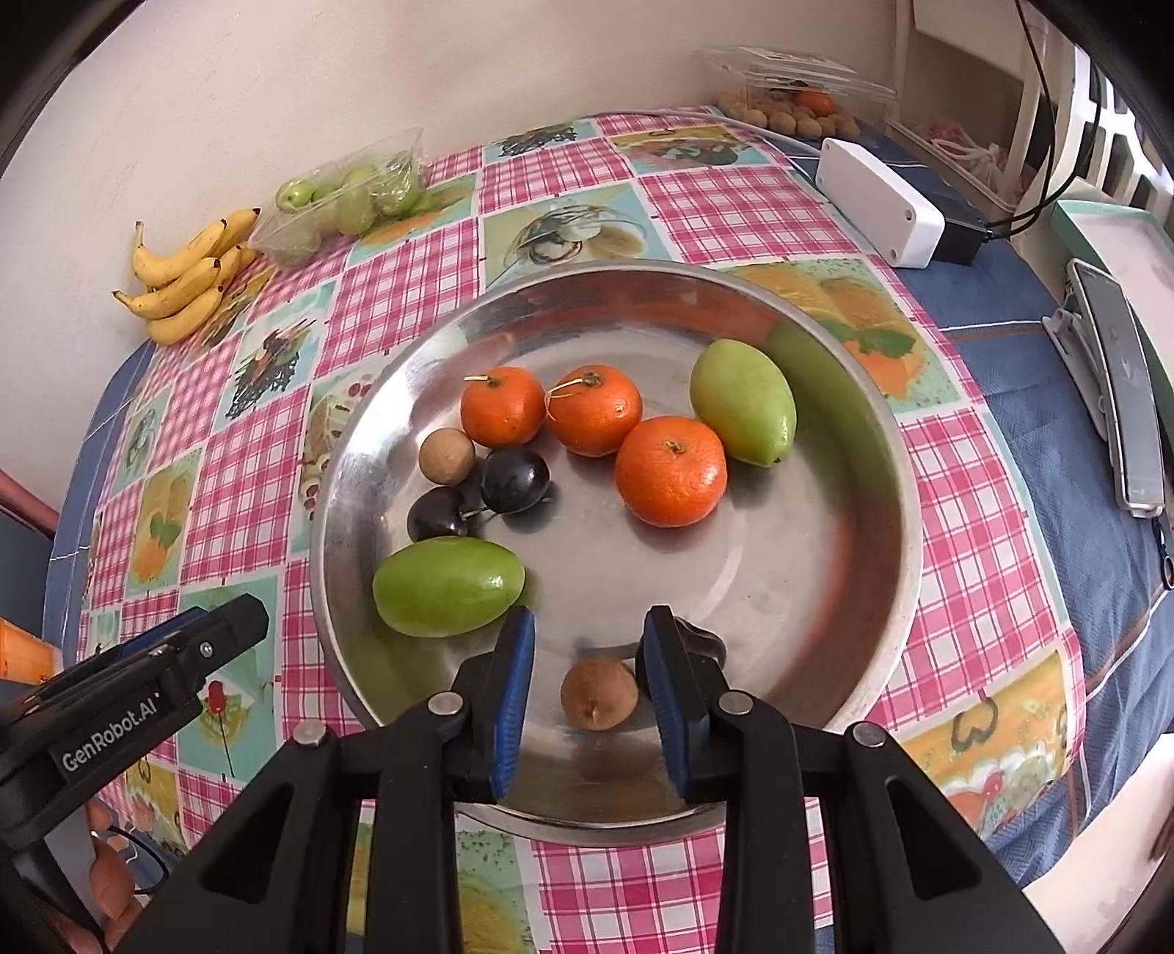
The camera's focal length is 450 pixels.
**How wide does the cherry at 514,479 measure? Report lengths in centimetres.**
~2.8 cm

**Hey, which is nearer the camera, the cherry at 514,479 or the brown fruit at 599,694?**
the brown fruit

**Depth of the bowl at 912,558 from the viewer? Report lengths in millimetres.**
~116 mm

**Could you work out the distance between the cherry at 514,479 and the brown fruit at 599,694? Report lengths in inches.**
~3.3 in

